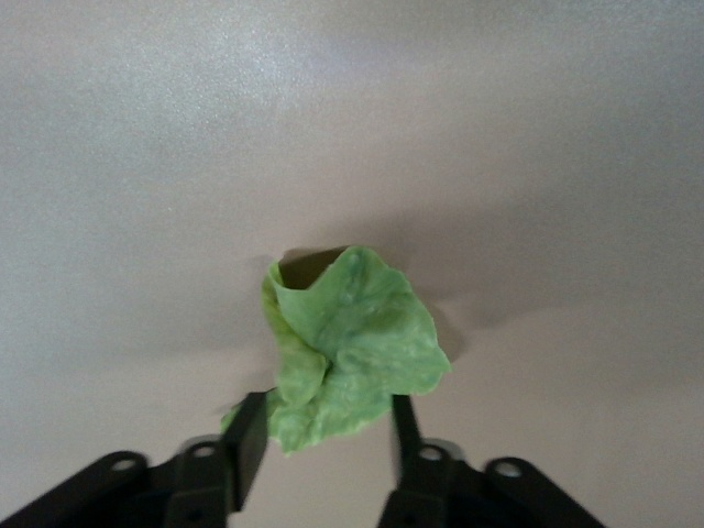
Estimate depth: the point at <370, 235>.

Approx. 19.3 centimeters.

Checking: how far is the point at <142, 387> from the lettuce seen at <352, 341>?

Approx. 14.3 centimeters.

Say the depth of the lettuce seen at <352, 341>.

Approx. 19.0 centimeters.

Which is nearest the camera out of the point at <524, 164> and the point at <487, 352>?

The point at <524, 164>.

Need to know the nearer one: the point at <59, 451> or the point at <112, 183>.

The point at <112, 183>.

